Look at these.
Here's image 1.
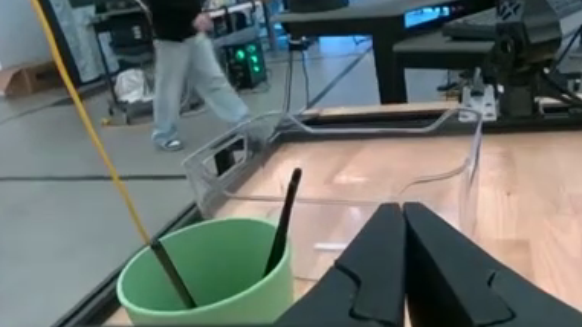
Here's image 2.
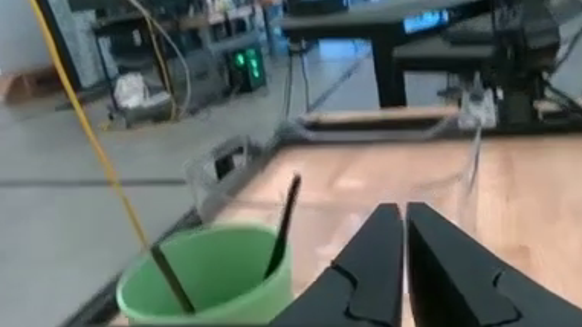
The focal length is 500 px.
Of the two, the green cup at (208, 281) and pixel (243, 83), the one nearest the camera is the green cup at (208, 281).
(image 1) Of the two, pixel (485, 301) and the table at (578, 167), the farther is the table at (578, 167).
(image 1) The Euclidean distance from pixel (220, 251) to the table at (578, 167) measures 44.0 cm.
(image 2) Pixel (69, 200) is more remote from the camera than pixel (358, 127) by 235.8 cm.
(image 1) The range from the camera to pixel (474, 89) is 79.6 cm.
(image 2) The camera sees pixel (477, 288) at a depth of 6.6 cm.
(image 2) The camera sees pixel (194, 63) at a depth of 474.7 cm.
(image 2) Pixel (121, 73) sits 477.6 cm from the camera.
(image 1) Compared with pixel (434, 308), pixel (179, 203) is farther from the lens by 269.4 cm.
